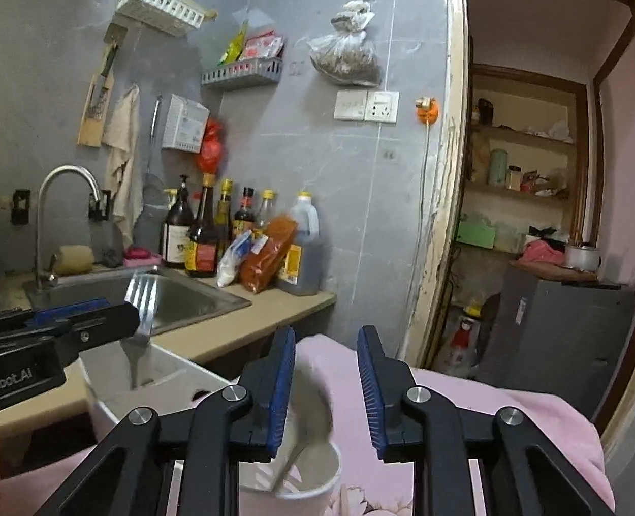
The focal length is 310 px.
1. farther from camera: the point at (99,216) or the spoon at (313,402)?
point at (99,216)
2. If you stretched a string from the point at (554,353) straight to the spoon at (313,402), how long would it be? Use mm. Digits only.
1121
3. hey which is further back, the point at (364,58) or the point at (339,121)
point at (339,121)
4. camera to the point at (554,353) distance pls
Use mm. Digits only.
825
